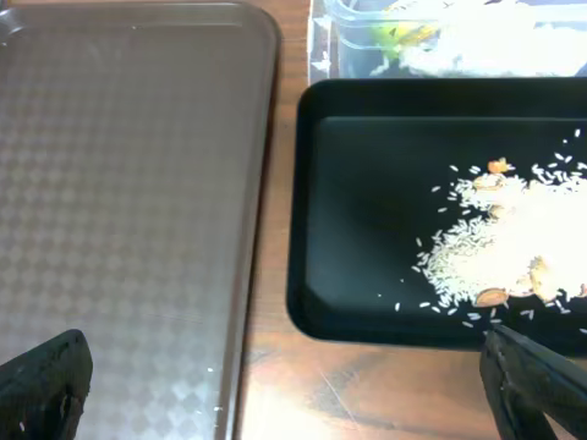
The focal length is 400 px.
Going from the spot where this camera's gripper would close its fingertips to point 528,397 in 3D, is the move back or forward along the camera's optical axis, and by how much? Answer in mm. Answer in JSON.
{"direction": "back", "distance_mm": 18}

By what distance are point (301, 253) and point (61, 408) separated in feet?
0.730

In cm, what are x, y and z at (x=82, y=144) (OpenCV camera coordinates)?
(-18.6, -6.6, 34.1)

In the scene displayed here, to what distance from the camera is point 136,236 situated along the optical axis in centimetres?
31.7

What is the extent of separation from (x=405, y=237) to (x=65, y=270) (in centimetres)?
27.0

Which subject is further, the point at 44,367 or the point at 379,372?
the point at 379,372

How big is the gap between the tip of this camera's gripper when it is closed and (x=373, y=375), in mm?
209

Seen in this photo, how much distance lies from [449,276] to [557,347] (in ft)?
0.265

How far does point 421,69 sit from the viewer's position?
1.021 feet

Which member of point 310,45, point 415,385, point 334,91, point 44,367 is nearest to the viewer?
point 44,367

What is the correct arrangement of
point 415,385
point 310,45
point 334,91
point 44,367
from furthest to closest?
1. point 310,45
2. point 334,91
3. point 415,385
4. point 44,367

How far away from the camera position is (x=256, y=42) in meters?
0.354

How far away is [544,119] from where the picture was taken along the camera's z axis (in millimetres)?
313

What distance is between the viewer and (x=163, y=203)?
322mm

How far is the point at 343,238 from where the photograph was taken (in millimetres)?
304

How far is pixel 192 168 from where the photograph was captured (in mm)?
328

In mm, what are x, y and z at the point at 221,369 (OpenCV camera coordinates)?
(-52, 109, 286)

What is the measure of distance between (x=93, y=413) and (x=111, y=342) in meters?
0.051

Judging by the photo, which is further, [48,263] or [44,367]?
[48,263]

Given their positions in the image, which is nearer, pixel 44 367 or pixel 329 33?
pixel 44 367

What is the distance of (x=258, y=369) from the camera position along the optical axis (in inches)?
11.29

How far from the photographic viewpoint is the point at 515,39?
30.4 centimetres

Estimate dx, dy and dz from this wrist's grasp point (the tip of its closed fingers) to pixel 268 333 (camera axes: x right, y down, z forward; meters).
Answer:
(-0.015, 0.049, 0.198)

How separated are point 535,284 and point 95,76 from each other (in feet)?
1.317

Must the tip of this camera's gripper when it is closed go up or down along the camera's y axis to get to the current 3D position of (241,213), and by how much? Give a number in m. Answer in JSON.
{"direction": "up", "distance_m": 0.040}

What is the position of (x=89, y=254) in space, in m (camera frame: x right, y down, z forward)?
(-0.166, 0.028, 0.315)

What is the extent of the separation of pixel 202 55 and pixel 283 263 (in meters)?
0.203
